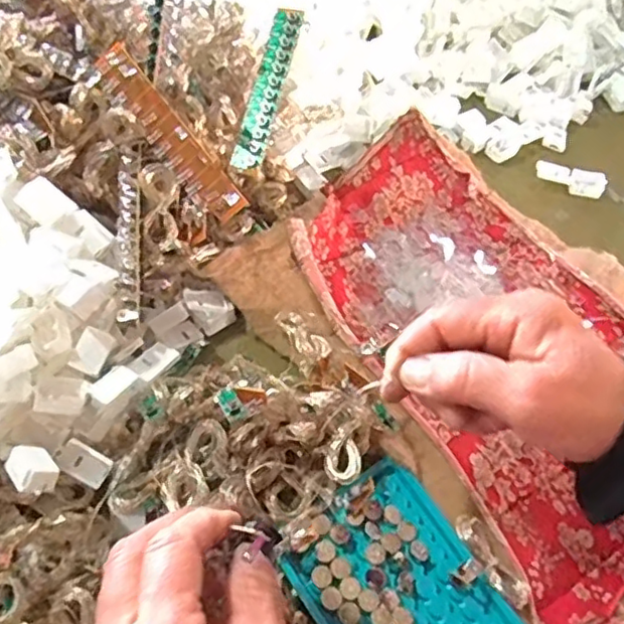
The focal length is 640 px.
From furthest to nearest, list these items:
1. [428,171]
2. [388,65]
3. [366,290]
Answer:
[388,65], [428,171], [366,290]

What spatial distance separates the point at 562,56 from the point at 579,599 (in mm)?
445

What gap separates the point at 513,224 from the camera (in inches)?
19.02

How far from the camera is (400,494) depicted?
382 millimetres

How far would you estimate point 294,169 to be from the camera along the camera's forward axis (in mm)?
496

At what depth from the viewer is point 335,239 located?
1.510 feet

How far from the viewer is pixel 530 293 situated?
0.294m

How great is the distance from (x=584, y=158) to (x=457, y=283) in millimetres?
188

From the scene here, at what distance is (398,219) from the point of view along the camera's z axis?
1.590ft

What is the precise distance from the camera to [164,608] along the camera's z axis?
9.31 inches

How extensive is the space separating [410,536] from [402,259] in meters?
0.193

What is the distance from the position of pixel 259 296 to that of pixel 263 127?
11.4 centimetres

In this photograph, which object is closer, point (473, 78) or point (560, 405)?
point (560, 405)

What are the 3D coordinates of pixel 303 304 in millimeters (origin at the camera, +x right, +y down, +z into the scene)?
(-6, -5, 430)

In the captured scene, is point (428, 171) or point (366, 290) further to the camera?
point (428, 171)

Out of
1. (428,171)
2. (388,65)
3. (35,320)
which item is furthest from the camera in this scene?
(388,65)

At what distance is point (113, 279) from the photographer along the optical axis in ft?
1.194

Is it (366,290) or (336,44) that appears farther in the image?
(336,44)

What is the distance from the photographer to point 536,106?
55.2 cm

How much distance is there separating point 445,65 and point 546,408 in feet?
1.318

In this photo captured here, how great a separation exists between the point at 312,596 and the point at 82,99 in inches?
12.68

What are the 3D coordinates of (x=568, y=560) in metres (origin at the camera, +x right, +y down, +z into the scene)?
(0.146, 0.141, 0.364)

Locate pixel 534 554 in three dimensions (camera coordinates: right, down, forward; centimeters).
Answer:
(12.7, 13.8, 36.3)
